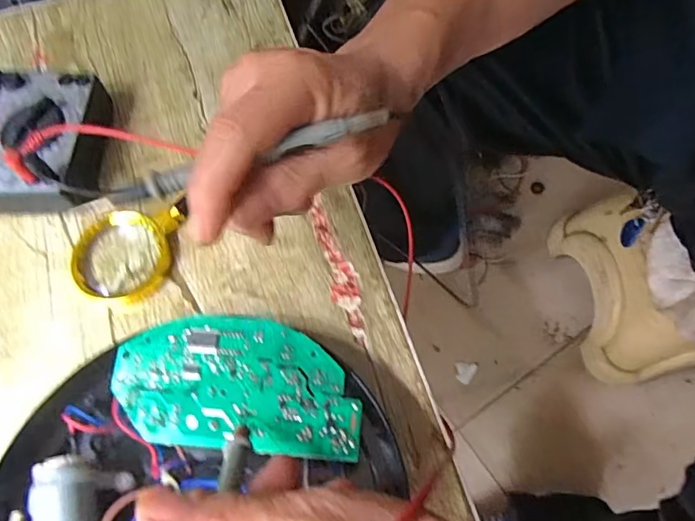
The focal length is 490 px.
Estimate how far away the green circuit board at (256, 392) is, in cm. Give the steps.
Edges: (110, 382), (363, 404)
Physical span ≈ 14.8 cm
Span in the image = sqrt((363 - 110)^2 + (404 - 382)^2) = 254 px
Distance = focal length * physical span / span in the image = 490 * 14.8 / 254 = 28.6 cm
